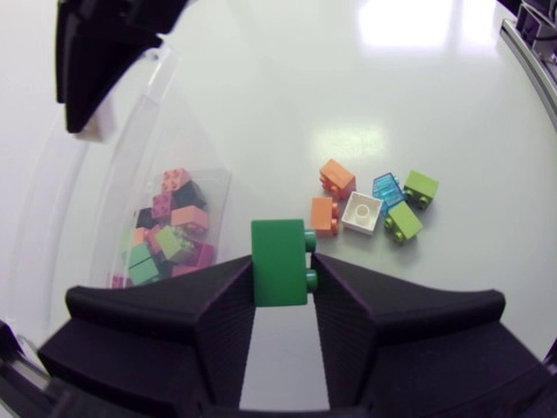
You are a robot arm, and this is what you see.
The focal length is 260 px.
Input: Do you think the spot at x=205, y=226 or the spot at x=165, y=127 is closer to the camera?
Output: the spot at x=165, y=127
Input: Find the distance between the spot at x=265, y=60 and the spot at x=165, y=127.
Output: 28.2 centimetres
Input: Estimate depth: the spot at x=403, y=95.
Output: 29.1 centimetres
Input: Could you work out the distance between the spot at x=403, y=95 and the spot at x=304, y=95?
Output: 13.4 centimetres
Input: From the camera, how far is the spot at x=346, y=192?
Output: 25.4 centimetres
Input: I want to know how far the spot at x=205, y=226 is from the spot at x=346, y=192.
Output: 14.7 centimetres
